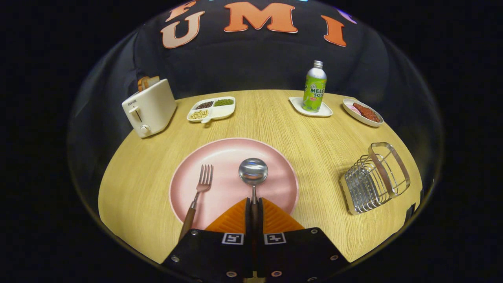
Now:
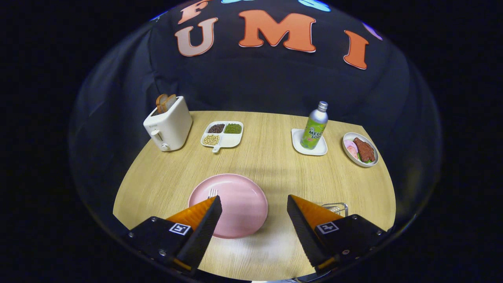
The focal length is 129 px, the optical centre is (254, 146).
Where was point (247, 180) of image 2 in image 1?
[255, 143]
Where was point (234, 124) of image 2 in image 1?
[224, 99]
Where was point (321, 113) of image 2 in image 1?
[318, 70]
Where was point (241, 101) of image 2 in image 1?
[227, 84]
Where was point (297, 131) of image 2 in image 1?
[295, 98]
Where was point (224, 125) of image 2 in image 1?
[213, 102]
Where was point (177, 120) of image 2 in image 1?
[159, 97]
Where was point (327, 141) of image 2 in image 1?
[329, 106]
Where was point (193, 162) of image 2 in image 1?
[178, 140]
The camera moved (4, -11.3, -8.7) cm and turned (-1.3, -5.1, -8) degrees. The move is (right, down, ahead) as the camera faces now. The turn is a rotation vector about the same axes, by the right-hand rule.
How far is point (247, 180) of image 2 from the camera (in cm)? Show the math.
Same point in image 1: (255, 143)
Lens distortion: too large to triangulate
Estimated depth ≈ 32.9 cm
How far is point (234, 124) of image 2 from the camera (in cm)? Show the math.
Same point in image 1: (224, 99)
Lens distortion: too large to triangulate
Estimated depth ≈ 52.6 cm
